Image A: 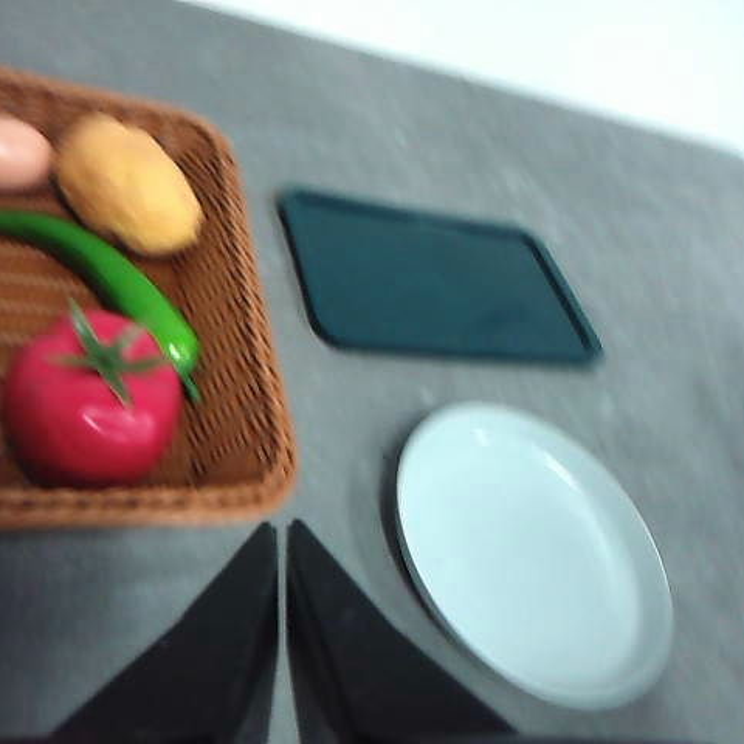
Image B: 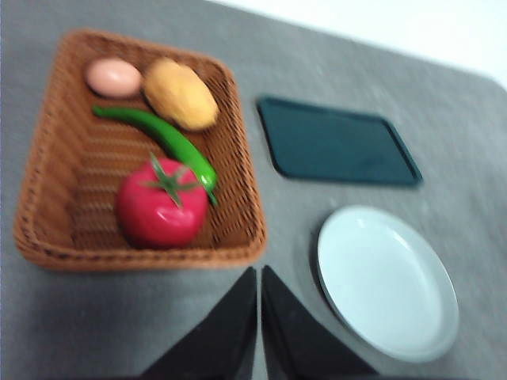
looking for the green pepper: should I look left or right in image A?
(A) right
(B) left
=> (B)
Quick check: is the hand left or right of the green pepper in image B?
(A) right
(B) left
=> (A)
